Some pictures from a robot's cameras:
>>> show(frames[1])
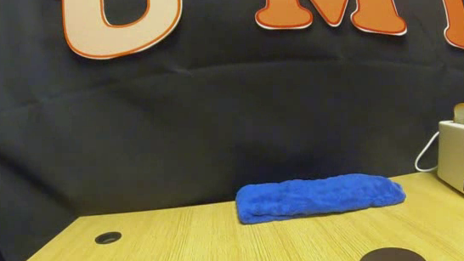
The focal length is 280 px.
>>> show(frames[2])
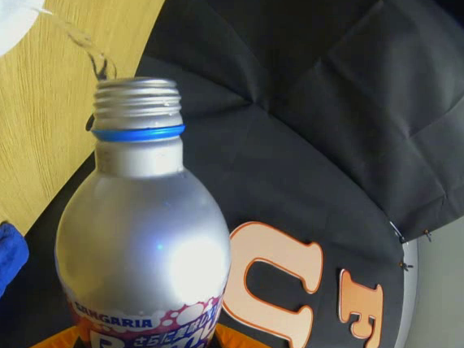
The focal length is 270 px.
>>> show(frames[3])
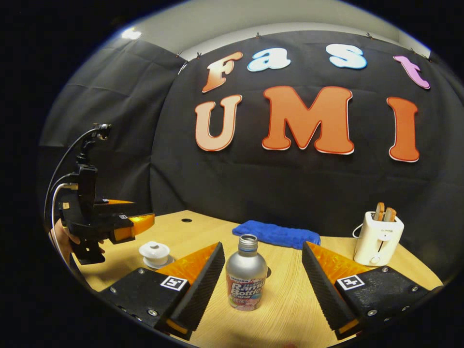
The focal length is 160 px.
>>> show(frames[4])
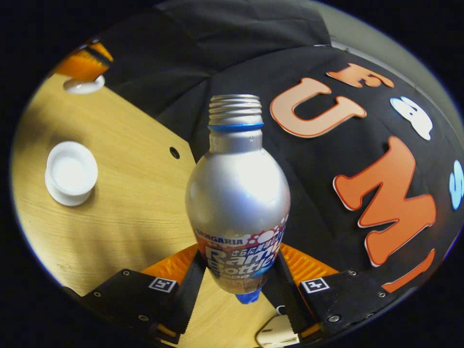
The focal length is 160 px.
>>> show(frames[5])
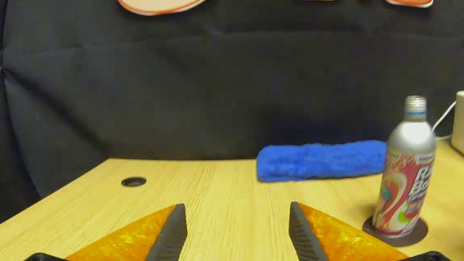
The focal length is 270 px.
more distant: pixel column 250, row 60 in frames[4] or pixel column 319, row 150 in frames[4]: Pixel column 250, row 60 in frames[4].
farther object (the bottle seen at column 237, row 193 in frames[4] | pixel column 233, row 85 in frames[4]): Pixel column 233, row 85 in frames[4].
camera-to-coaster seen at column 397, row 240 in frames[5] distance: 25.9 cm.
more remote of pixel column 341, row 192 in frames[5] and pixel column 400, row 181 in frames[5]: Pixel column 341, row 192 in frames[5].
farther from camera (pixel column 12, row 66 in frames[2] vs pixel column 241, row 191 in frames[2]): Pixel column 241, row 191 in frames[2].
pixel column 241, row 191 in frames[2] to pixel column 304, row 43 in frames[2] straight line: 53.3 cm.
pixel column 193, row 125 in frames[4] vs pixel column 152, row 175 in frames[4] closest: Pixel column 152, row 175 in frames[4].
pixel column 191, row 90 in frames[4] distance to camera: 59.1 cm.
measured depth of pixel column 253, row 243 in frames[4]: 7.7 cm.
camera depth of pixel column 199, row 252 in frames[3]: 12.5 cm.
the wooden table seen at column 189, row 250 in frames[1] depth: 37.1 cm.
